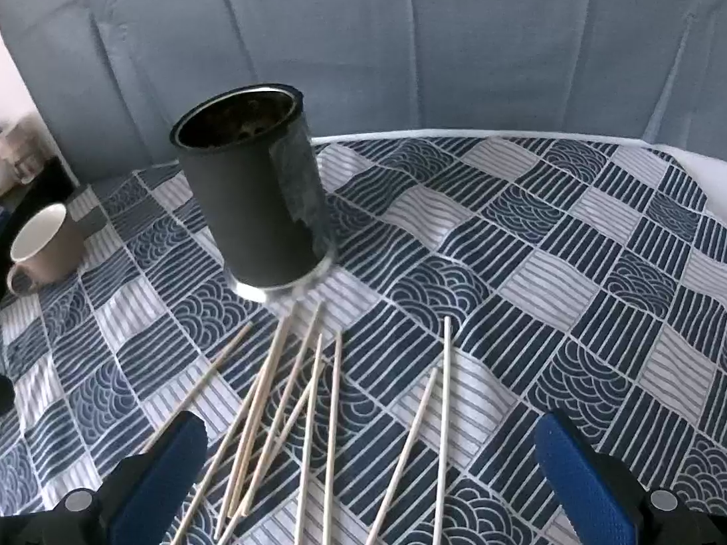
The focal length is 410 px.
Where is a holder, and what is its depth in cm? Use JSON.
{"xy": [260, 196], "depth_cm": 28.7}
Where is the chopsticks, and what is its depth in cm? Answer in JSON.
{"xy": [331, 451], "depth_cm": 28.0}
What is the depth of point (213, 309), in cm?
37.3
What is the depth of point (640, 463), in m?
0.242
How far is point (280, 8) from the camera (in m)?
0.370
